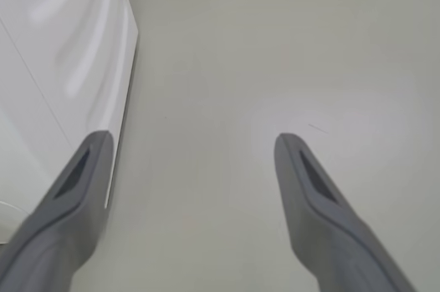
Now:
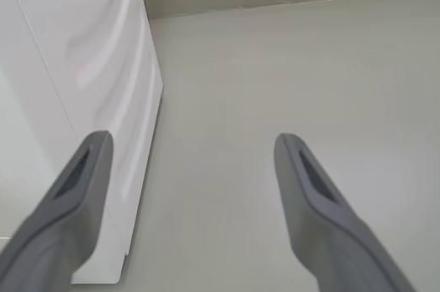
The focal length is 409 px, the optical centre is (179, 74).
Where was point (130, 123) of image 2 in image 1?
[101, 70]
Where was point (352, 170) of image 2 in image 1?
[340, 108]
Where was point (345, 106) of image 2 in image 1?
[331, 43]
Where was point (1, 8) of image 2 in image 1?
out of view
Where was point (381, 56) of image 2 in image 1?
out of view
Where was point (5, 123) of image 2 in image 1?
out of view
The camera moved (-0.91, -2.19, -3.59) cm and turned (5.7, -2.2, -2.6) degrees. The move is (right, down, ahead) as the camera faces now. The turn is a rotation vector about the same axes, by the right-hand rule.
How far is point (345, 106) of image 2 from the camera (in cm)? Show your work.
Same point in image 1: (331, 43)
Lens distortion: small
Corrected for the turn = (331, 43) rotated by (-5.7, 2.2, 2.6) degrees = (349, 91)
Disparity in y = 91 - 106 = -15 px
Pixels from centre = 91 - 74 = 17 px
Depth = (focal length · move down - pixels from centre · move ahead) / disparity = (409 · (-2.19) - 17 · (-3.59)) / (-15) = (-895.71 - (-61.03)) / (-15) = -834.68 / (-15) = 55.6 cm
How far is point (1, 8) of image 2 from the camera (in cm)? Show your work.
Same point in image 1: out of view, so can't triangulate
Depth ≈ 24.2 cm
